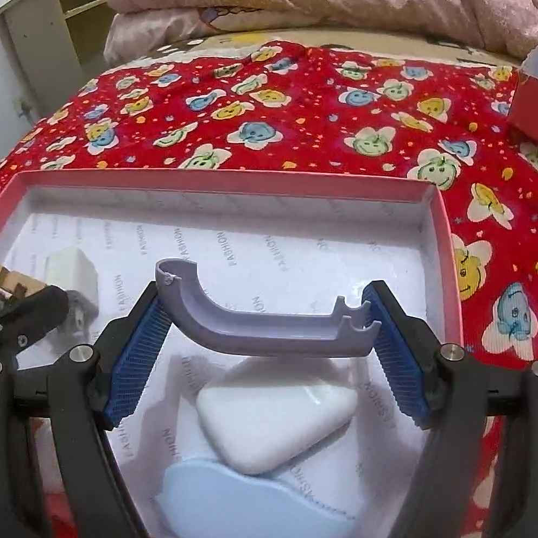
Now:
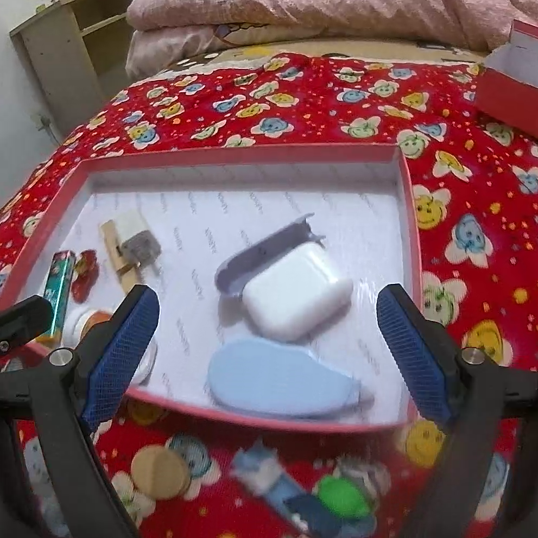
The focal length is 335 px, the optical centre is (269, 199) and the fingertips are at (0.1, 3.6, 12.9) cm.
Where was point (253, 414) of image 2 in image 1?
out of view
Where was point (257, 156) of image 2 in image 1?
[231, 183]
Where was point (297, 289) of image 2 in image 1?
[274, 408]
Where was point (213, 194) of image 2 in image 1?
[170, 229]
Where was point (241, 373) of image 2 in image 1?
[198, 507]
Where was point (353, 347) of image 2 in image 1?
[349, 472]
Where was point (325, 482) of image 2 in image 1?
out of view
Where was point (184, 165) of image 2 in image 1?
[136, 188]
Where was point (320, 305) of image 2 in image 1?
[308, 434]
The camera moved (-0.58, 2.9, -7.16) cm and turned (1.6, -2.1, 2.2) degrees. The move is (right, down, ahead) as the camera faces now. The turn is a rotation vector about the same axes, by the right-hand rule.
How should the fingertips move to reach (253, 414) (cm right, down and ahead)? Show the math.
Match in image 1: out of view, so can't triangulate
Depth by eye ≈ 13.5 cm
Right of the camera ≈ -0.8 cm
Down from the camera ≈ 10.2 cm
Offset = (right, down, depth) − fingertips = (-0.8, 10.2, 13.5) − (0.1, 3.6, 12.9) = (-0.9, 6.6, 0.6) cm
Between the fingers? no
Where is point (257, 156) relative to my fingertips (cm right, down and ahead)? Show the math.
Match in image 1: (231, 183)
Lens distortion: small
With the camera's turn undone = (231, 183) rotated by (-1.6, 2.1, -2.2) degrees = (243, 194)
Parallax in y = 194 − 156 = 38 px
Pixels from centre = 194 − 199 = -5 px
Depth = (focal length × move down − pixels from centre × move ahead) ÷ parallax = (335 × 2.9 − (-5) × (-7.16)) ÷ 38 = (971.5 − 35.8) ÷ 38 = 935.7 ÷ 38 = 24.6 cm
Right of the camera = (x − centre x) × depth ÷ focal length = (257 − 269) × 24.6 ÷ 335 = -0.9 cm
Down from the camera = (y − centre y) × depth ÷ focal length = (156 − 199) × 24.6 ÷ 335 = -3.2 cm
Offset = (right, down, depth) − fingertips = (-0.9, -3.2, 24.6) − (0.1, 3.6, 12.9) = (-1.0, -6.8, 11.7) cm
Between the fingers? no
